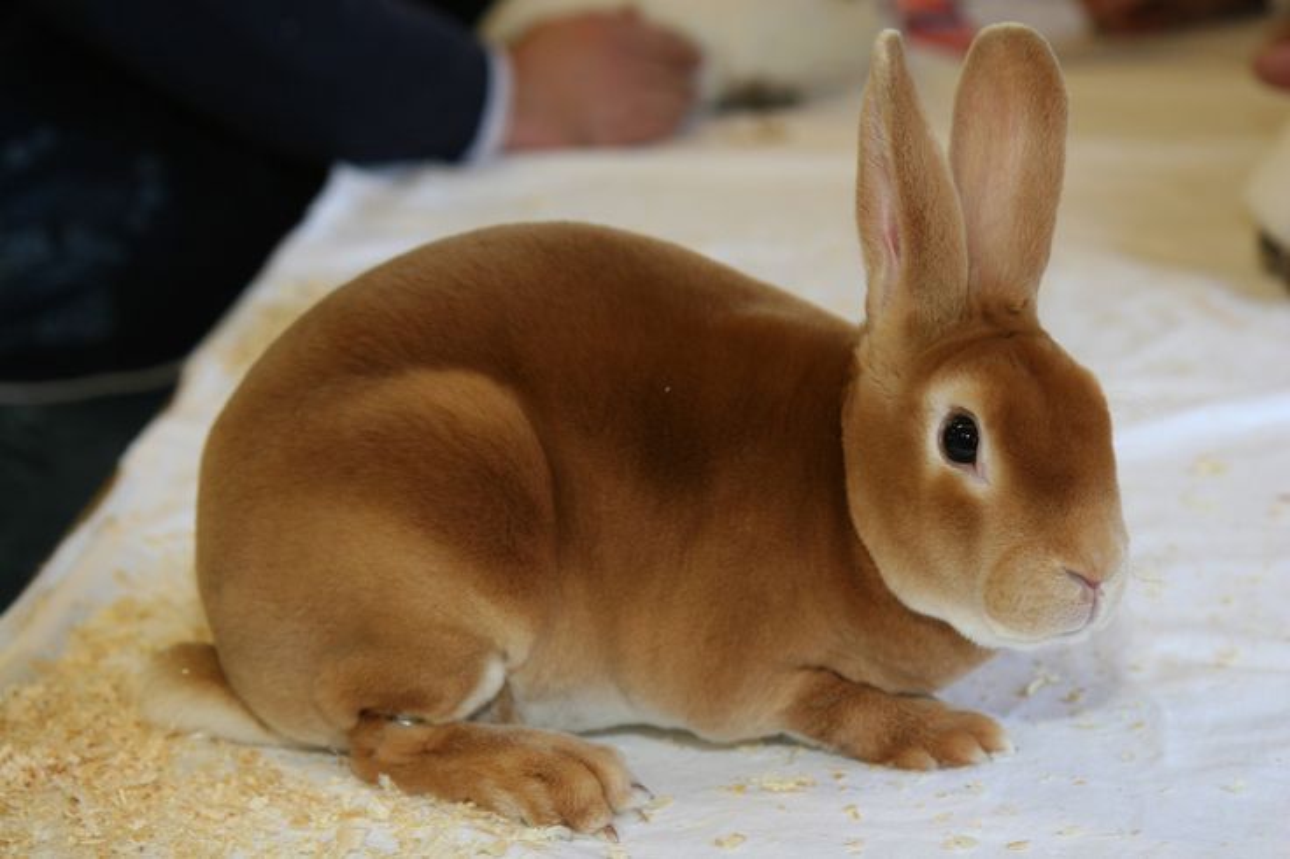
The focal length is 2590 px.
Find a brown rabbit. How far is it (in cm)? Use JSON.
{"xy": [665, 482], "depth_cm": 81.9}
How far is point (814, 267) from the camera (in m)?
1.180
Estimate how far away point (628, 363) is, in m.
0.822
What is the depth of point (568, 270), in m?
0.836
